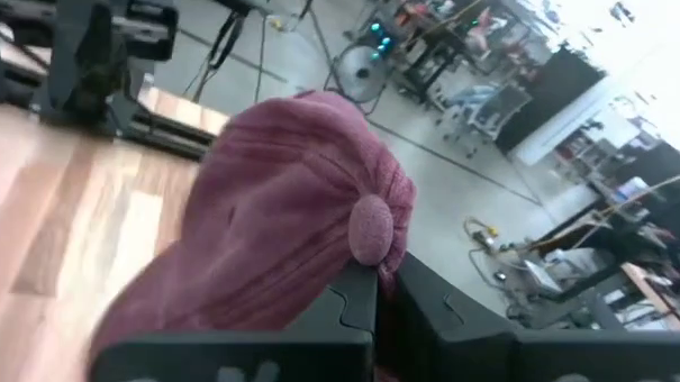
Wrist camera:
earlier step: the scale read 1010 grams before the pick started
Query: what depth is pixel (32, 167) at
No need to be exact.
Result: approximately 0.5 m
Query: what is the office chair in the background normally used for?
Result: it's normally used for sitting on, like when working at a desk.
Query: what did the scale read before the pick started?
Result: the scale read 1010 grams.
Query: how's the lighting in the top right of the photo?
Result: it's very bright there, with the area looking washed out.
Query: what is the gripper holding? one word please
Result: cap
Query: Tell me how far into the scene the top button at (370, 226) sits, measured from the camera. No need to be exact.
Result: approximately 0.1 m
